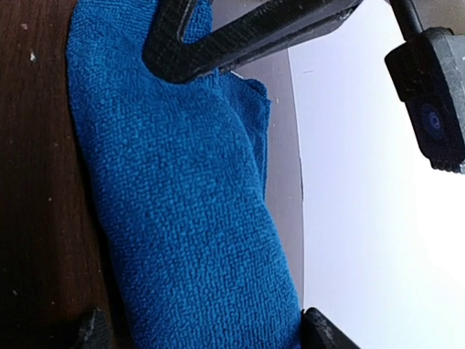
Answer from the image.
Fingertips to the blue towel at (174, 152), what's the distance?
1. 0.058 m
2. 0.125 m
1. 0.058 m
